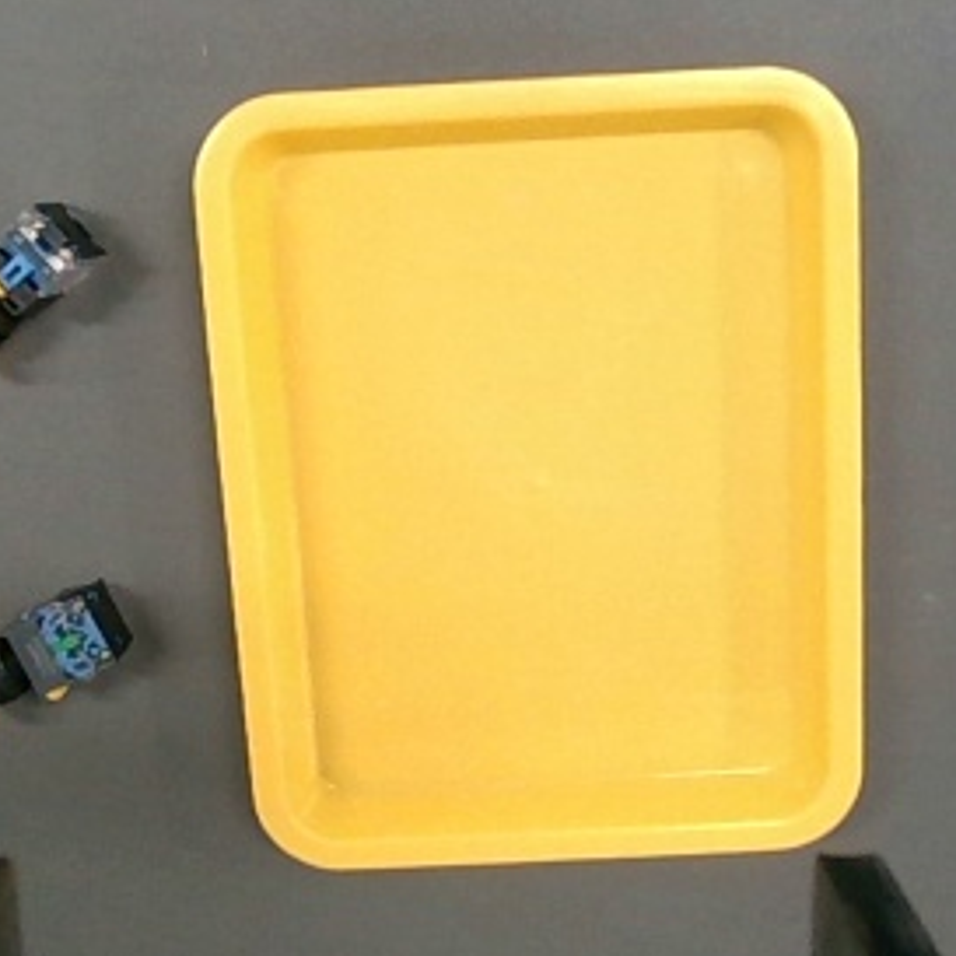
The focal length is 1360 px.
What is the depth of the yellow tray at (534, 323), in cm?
57.9
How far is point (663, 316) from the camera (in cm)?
57.8
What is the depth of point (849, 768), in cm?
59.0
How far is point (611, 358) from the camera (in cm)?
58.2
